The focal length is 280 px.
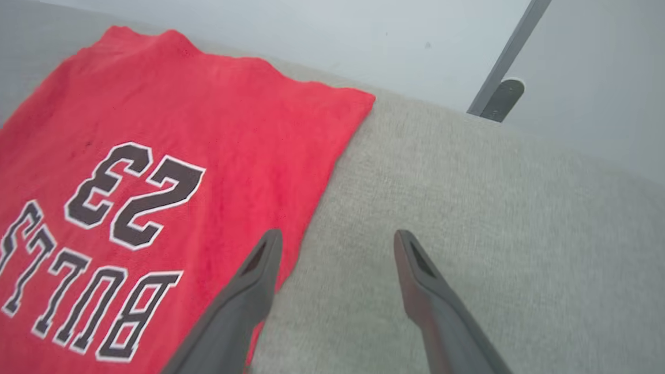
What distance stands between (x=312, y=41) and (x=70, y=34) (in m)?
0.349

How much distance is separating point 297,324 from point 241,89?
0.246m

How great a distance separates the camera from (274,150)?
270 millimetres

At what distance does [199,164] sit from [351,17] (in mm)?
349

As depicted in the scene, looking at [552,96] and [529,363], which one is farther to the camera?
[552,96]

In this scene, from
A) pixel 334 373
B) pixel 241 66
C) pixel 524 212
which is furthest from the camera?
pixel 241 66

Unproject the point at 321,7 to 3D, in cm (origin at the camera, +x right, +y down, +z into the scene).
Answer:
(-1.7, -28.0, 46.4)

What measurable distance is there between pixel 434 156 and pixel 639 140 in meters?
0.462

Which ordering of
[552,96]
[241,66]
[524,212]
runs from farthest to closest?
[552,96], [241,66], [524,212]

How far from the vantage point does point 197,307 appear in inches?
7.54

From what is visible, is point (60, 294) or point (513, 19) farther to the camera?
point (513, 19)

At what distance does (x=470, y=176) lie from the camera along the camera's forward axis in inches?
10.16

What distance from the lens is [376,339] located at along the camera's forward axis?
18.2cm

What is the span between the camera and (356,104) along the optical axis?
11.65 inches

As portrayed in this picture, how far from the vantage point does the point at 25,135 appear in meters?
0.285

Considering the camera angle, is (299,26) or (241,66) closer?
(241,66)

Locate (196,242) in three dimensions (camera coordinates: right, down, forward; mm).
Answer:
(-105, 43, 218)

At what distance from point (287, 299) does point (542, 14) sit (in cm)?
46.5

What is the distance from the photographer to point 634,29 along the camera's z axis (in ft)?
1.177

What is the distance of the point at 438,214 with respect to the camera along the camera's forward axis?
23.5cm

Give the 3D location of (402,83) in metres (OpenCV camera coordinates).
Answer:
(0.123, -0.181, 0.511)

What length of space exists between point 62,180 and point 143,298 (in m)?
0.146

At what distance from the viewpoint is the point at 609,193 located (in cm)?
24.9
